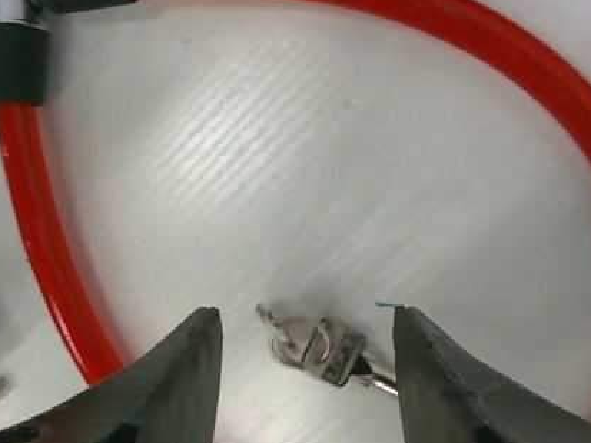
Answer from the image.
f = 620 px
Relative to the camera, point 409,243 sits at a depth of 18.2 cm.
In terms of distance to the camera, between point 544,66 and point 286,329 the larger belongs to point 286,329.
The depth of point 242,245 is 19.2 cm.
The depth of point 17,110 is 19.0 cm.
